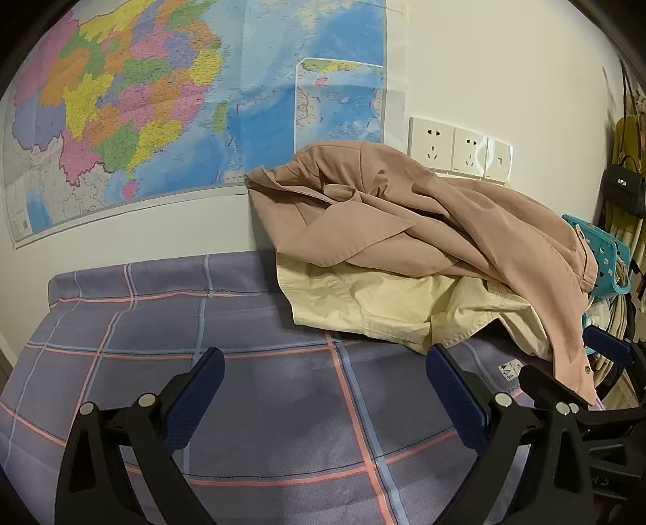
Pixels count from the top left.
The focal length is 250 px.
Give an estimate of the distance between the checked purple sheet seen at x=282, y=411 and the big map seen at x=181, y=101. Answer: 41.2 cm
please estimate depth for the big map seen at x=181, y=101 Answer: 24.1 cm
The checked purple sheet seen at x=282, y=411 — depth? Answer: 21.8 cm
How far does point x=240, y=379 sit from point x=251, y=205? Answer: 25.2 cm
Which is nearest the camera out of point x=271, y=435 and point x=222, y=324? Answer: point x=271, y=435
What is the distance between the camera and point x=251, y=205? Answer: 36.2 cm
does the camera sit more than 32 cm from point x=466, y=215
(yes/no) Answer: no
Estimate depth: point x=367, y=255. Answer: 26.0 cm
